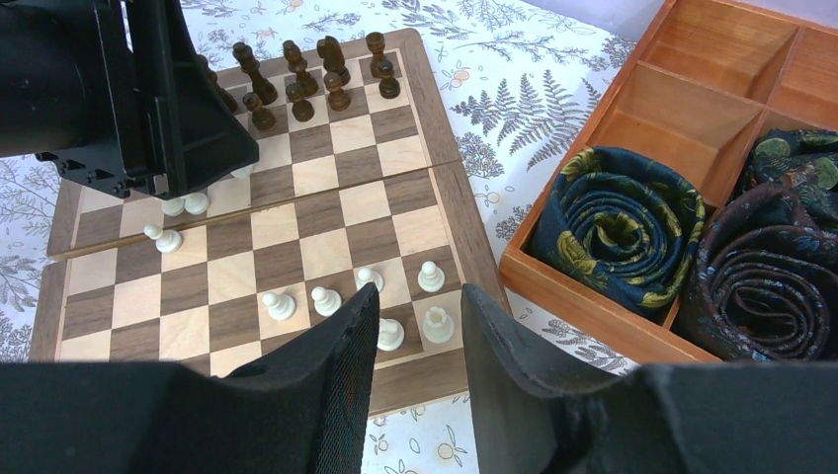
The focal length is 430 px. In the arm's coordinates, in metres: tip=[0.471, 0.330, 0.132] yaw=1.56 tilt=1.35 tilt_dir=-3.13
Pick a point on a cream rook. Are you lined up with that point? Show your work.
Cream rook: at (438, 323)
Where the gripper would land if lowered straight down: (438, 356)
Error right in the image ≈ 0.001 m
Error up in the image ≈ 0.013 m
Image right, in the arm's axes = (cos(yaw), sin(yaw)) = (cos(1.56), sin(1.56)) = (0.011, 1.000)
Image up, in the arm's axes = (-sin(yaw), cos(yaw)) = (-1.000, 0.011)
Move = error right × image right + error up × image up = 0.001 × (0.011, 1.000) + 0.013 × (-1.000, 0.011) = (-0.013, 0.001) m
Target = tip + move = (0.471, 0.330) + (-0.013, 0.001) = (0.458, 0.331) m
Length of the move = √((-0.013)² + 0.001²) = 0.013 m
Lined up (within 0.02 m)? 0.013 < 0.02, so yes
